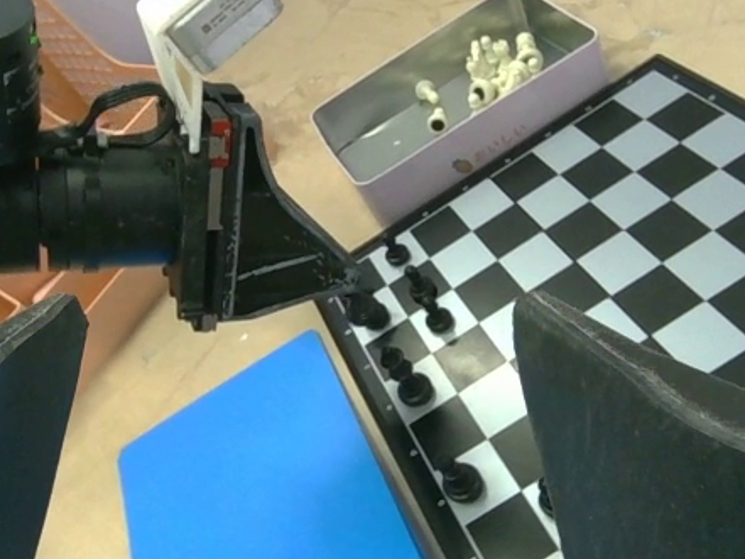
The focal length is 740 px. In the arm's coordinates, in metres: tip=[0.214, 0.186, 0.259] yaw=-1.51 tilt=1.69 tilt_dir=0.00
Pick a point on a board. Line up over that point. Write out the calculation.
Board: pixel (730, 244)
Spot straight below the gripper: below the image
Offset right in the image: about 0.127 m
Offset up in the image: about 0.169 m
Image right, in the arm's axes = (cos(yaw), sin(yaw)) = (cos(-1.51), sin(-1.51)) = (0.061, -0.998)
Image up, in the arm's axes = (-sin(yaw), cos(yaw)) = (0.998, 0.061)
Move = offset right * image right + offset up * image up = 0.127 * (0.061, -0.998) + 0.169 * (0.998, 0.061) = (0.176, -0.116) m
New position = tip + move = (0.214, 0.186) + (0.176, -0.116) = (0.390, 0.070) m
Length of the move = sqrt(0.176^2 + (-0.116)^2) = 0.211 m
Lined up before the move (within 0.02 m)? 0.211 >= 0.02, so no
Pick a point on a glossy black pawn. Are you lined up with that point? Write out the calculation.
Glossy black pawn: pixel (462, 482)
Spot straight below the gripper: below the image
Offset right in the image: about -0.030 m
Offset up in the image: about 0.075 m
Image right, in the arm's axes = (cos(yaw), sin(yaw)) = (cos(-1.51), sin(-1.51)) = (0.061, -0.998)
Image up, in the arm's axes = (-sin(yaw), cos(yaw)) = (0.998, 0.061)
Move = offset right * image right + offset up * image up = -0.030 * (0.061, -0.998) + 0.075 * (0.998, 0.061) = (0.073, 0.035) m
New position = tip + move = (0.214, 0.186) + (0.073, 0.035) = (0.287, 0.221) m
Length of the move = sqrt(0.073^2 + 0.035^2) = 0.081 m
Lined up (within 0.02 m)? 0.081 >= 0.02, so no
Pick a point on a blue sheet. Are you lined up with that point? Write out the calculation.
Blue sheet: pixel (267, 527)
Spot straight below the gripper: below the image
Offset right in the image: about -0.145 m
Offset up in the image: about 0.082 m
Image right, in the arm's axes = (cos(yaw), sin(yaw)) = (cos(-1.51), sin(-1.51)) = (0.061, -0.998)
Image up, in the arm's axes = (-sin(yaw), cos(yaw)) = (0.998, 0.061)
Move = offset right * image right + offset up * image up = -0.145 * (0.061, -0.998) + 0.082 * (0.998, 0.061) = (0.073, 0.150) m
New position = tip + move = (0.214, 0.186) + (0.073, 0.150) = (0.287, 0.336) m
Length of the move = sqrt(0.073^2 + 0.150^2) = 0.167 m
Lined up (within 0.02 m)? 0.167 >= 0.02, so no
